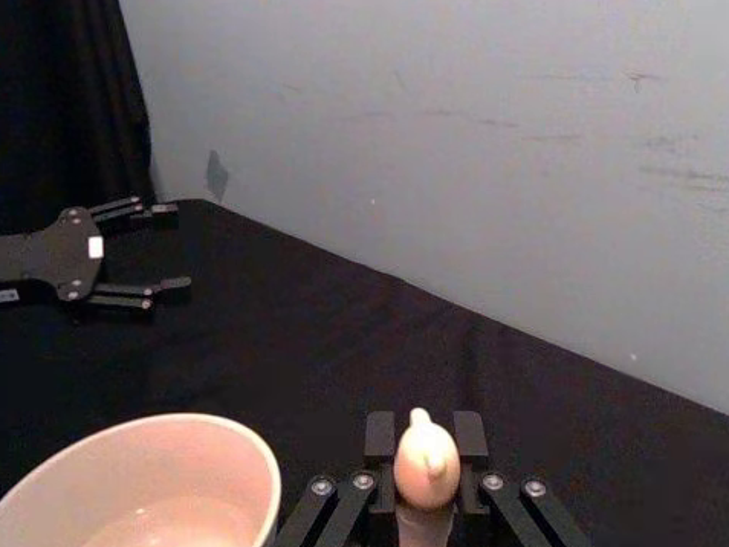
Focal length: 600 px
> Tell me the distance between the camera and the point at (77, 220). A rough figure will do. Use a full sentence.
The range from the camera to the point at (77, 220) is 42 centimeters.
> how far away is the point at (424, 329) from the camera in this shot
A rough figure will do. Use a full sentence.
Along the camera's viewing axis, the point at (424, 329) is 53 centimeters out.
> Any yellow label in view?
No
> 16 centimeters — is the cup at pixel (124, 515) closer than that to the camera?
No
